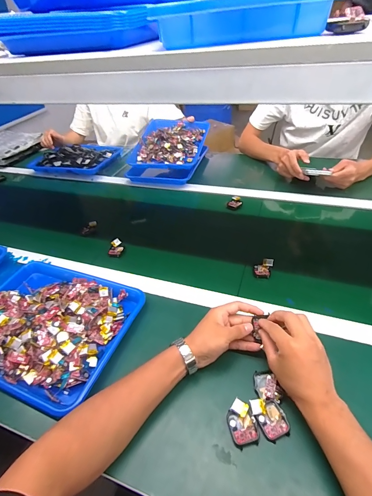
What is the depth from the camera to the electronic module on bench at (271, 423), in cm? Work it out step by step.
Edges: (252, 399), (275, 442)
Actual size parallel to the image plane ~ 6.8 cm
Apparent size = sqrt((275 - 252)**2 + (442 - 399)**2) = 49 px
Focal length ~ 270 px
Depth = focal length * actual size / apparent size = 270 * 6.8 / 49 = 37.5 cm
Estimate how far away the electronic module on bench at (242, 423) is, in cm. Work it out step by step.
Edges: (235, 397), (250, 444)
Actual size parallel to the image plane ~ 7.0 cm
Apparent size = sqrt((250 - 235)**2 + (444 - 397)**2) = 49 px
Depth = focal length * actual size / apparent size = 270 * 7.0 / 49 = 38.6 cm
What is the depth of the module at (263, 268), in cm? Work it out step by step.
Edges: (253, 267), (272, 267)
Actual size parallel to the image plane ~ 4.4 cm
Apparent size = 272 - 253 = 19 px
Depth = focal length * actual size / apparent size = 270 * 4.4 / 19 = 62.5 cm
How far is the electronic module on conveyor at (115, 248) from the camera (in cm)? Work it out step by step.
Edges: (116, 237), (116, 257)
Actual size parallel to the image plane ~ 5.2 cm
Apparent size = 257 - 237 = 20 px
Depth = focal length * actual size / apparent size = 270 * 5.2 / 20 = 70.2 cm
